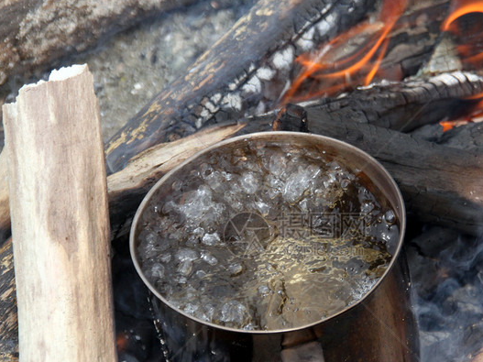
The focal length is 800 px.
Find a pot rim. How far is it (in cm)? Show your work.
Location: (305, 144)
Edge pixels: (132, 248), (396, 185)
Span in pixels = √((396 − 132)² + (248 − 185)²) = 271 px
Actual span ≈ 10.0 cm
Depth = focal length × actual span ÷ span in pixels = 800 × 10.0 ÷ 271 = 29.5 cm
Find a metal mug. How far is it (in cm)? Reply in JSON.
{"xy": [317, 355], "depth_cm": 25.2}
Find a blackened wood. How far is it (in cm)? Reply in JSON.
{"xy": [407, 101], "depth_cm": 42.4}
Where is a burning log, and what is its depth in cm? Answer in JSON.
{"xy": [65, 285], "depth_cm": 28.0}
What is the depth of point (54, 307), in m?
0.28
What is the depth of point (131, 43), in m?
0.53
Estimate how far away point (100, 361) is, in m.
0.28
